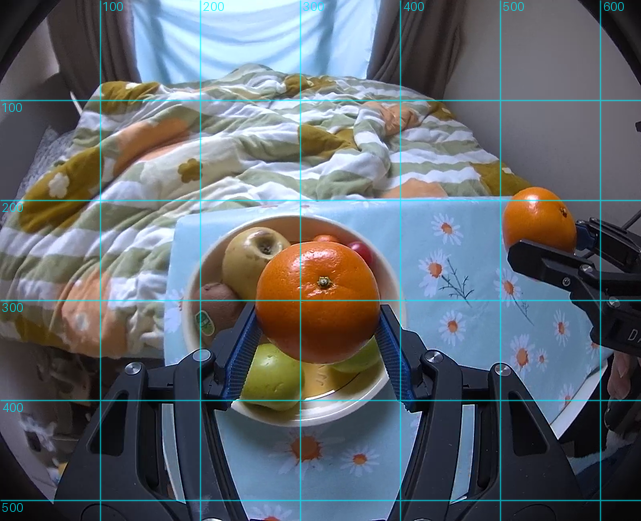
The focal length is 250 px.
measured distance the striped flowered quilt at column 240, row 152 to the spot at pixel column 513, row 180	78.0 cm
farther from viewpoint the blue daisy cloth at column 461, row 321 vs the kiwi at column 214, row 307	the blue daisy cloth
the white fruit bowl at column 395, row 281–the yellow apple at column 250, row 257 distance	13.2 cm
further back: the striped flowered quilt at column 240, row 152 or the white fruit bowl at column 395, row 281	the striped flowered quilt
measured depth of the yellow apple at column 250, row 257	18.6 cm
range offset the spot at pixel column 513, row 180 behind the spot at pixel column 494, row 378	49.1 cm
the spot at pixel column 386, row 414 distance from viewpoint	18.6 cm
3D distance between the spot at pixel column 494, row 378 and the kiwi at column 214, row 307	18.2 cm
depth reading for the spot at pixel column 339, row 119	75.0 cm
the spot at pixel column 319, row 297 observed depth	9.1 cm
